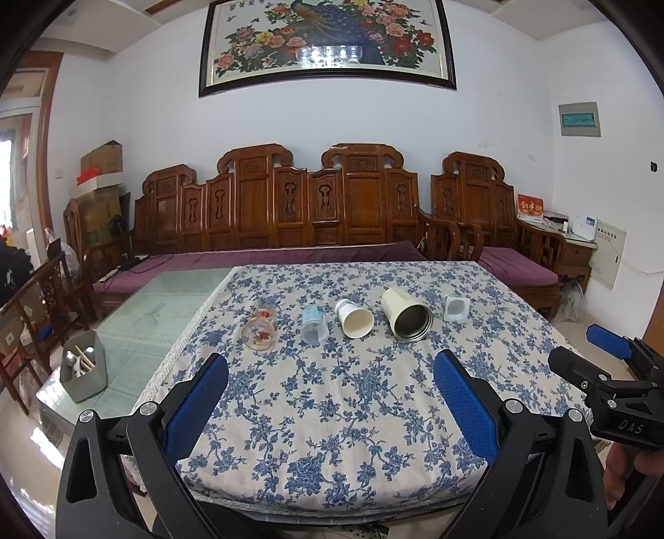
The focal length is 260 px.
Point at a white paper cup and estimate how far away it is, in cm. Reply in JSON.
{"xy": [356, 321], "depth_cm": 53.5}
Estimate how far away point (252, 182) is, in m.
1.511
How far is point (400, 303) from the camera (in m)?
0.519
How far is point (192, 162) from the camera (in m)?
1.494
